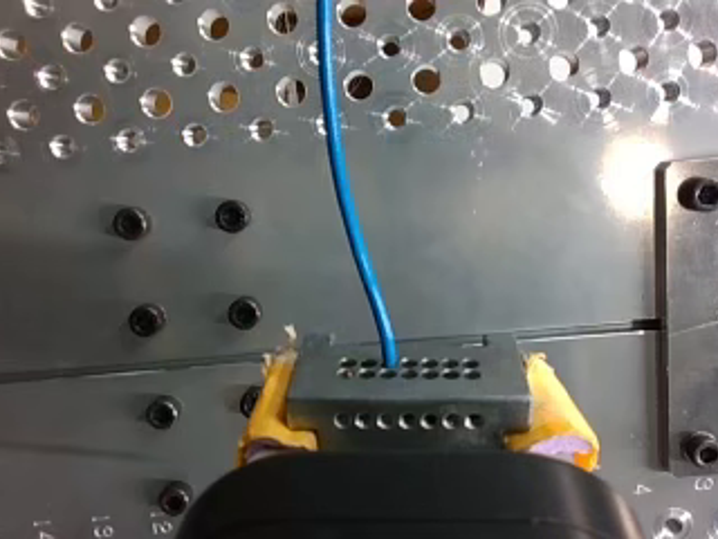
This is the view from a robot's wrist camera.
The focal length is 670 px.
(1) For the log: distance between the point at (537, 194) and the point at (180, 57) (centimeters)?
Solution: Around 11.3 centimeters
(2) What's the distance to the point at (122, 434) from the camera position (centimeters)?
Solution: Around 22.4 centimeters
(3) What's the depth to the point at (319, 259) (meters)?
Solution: Around 0.210 meters
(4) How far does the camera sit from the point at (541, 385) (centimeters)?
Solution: Around 12.0 centimeters
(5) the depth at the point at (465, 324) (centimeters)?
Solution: Around 21.1 centimeters
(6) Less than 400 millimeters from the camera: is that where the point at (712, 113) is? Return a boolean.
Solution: True
